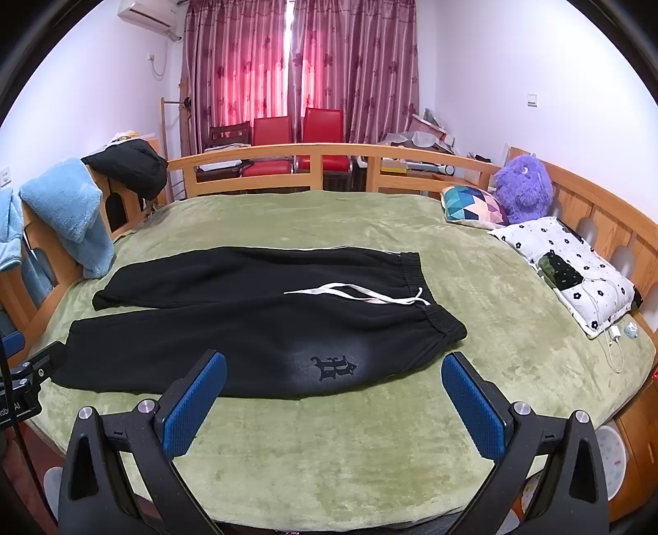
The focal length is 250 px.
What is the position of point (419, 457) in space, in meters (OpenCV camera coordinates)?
(0.122, 0.254, 0.285)

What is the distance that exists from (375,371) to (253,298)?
28.0 cm

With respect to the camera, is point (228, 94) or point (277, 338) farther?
point (228, 94)

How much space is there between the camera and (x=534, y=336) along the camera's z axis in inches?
18.15

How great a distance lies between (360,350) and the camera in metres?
0.441

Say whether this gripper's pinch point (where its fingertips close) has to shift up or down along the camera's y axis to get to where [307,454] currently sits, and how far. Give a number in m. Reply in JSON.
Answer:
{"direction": "down", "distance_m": 0.207}

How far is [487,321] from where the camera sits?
515mm

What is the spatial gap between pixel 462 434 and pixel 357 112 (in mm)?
2609

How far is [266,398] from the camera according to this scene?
366mm

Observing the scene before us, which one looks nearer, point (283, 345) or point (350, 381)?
point (350, 381)

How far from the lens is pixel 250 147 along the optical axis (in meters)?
1.031

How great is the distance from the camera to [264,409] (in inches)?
13.72

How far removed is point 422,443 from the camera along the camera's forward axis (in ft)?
0.991

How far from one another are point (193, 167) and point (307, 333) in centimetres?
110.7

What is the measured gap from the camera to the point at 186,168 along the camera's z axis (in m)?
1.043

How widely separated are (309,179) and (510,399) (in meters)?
1.160

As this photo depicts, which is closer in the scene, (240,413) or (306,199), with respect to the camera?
(240,413)

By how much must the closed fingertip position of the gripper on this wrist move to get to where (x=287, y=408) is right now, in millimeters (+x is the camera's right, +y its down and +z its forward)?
(-74, 162, 225)

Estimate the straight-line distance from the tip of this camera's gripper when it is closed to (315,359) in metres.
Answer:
0.307

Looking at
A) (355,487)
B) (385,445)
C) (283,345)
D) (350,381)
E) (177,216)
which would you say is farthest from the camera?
(177,216)

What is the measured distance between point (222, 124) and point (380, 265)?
7.776ft

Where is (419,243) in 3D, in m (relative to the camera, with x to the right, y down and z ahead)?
(0.287, -0.124, 0.823)

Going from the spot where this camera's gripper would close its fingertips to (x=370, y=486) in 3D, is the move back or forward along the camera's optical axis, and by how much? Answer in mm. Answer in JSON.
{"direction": "forward", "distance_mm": 125}

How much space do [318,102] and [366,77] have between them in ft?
1.795

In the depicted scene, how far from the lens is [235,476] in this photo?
251mm

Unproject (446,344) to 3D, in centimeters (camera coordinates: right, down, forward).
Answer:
(21.1, 12.0, 43.5)

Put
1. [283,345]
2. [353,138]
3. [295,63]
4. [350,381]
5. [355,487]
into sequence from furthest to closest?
[353,138]
[295,63]
[283,345]
[350,381]
[355,487]
